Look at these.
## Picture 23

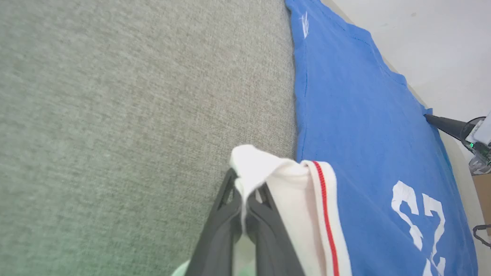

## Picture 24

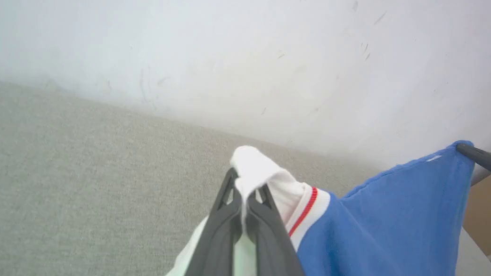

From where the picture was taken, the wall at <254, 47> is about 17.7 inches away.
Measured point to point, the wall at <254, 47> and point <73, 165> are 13.7 inches apart.
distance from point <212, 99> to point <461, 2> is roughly 21.8 inches
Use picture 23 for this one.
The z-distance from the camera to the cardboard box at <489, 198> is 33.2 inches.
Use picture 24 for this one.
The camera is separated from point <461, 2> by 17.3 inches.
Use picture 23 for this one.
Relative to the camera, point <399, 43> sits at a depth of 20.0 inches.
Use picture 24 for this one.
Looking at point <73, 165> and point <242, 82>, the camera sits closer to point <73, 165>.
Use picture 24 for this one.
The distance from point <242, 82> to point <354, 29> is 9.7 inches.
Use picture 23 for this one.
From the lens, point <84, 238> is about 3.2 inches away.
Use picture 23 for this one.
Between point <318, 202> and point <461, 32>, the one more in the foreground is point <318, 202>.
